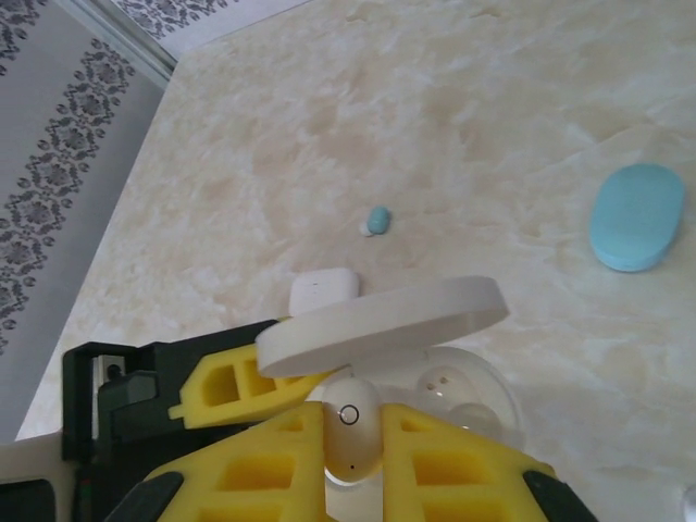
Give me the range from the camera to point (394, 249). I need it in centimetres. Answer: Point (394, 249) sits about 33.2 cm away.
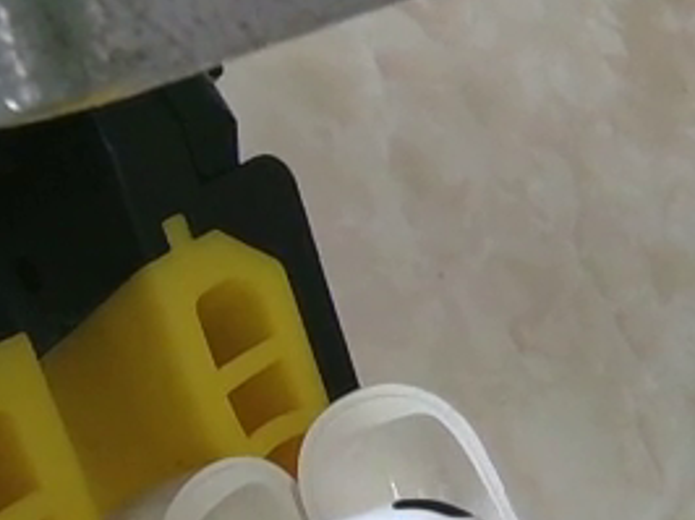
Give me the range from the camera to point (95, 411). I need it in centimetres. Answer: Point (95, 411) sits about 13.7 cm away.
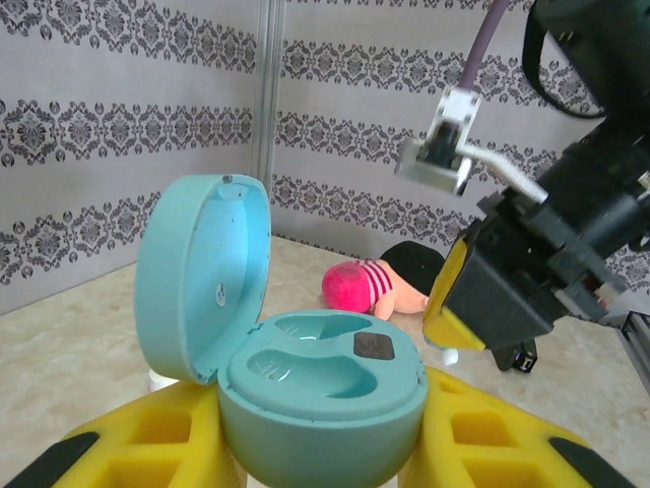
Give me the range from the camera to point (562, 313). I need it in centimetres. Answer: Point (562, 313) sits about 21.0 cm away.
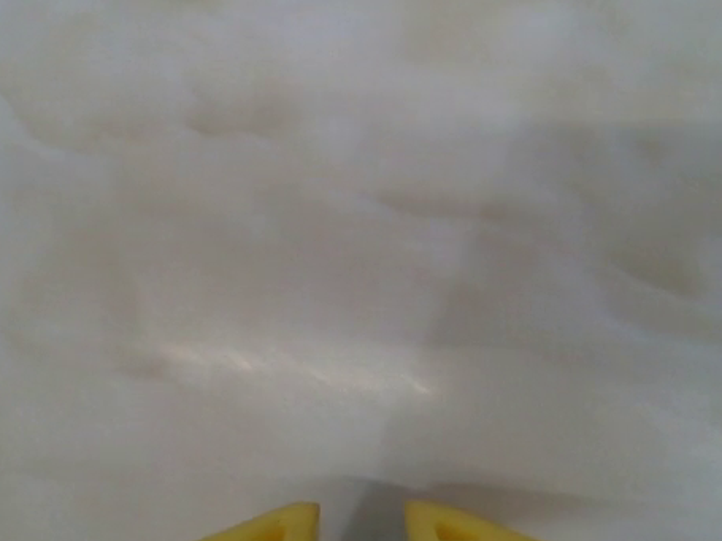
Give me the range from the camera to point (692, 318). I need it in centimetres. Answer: Point (692, 318) sits about 9.1 cm away.
